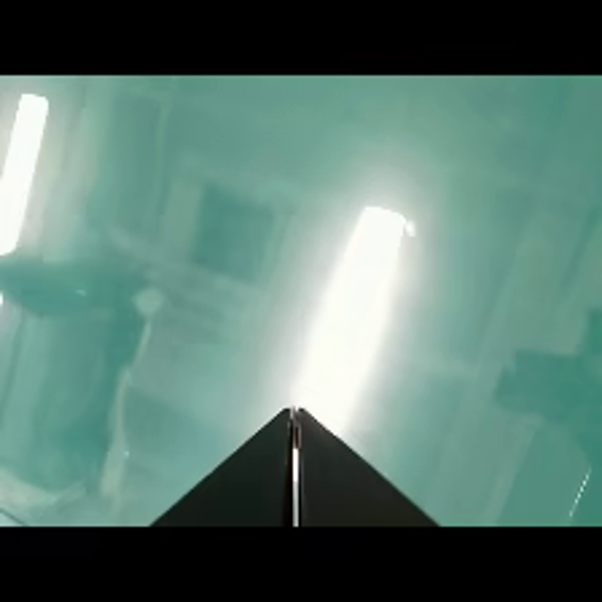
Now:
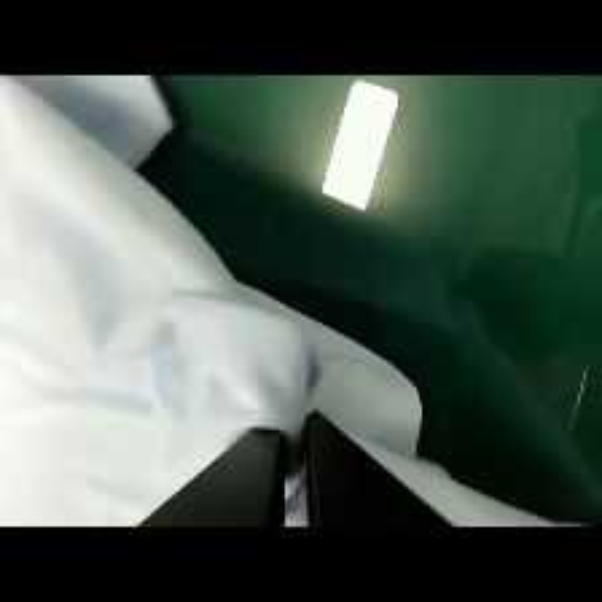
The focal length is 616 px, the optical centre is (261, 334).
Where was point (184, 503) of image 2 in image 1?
on the gripper
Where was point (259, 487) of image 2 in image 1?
on the gripper
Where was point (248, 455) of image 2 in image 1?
on the gripper
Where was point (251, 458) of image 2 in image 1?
on the gripper
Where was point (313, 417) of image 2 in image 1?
on the gripper
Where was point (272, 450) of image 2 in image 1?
on the gripper
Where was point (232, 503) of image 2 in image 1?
on the gripper
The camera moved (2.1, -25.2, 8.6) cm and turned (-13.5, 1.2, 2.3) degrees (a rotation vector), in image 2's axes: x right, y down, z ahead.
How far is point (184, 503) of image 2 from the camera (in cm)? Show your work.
In image 1: it moves with the camera, so can't triangulate
Depth by eye ≈ 11.2 cm
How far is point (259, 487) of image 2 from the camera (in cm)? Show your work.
In image 1: it moves with the camera, so can't triangulate
Depth by eye ≈ 11.9 cm
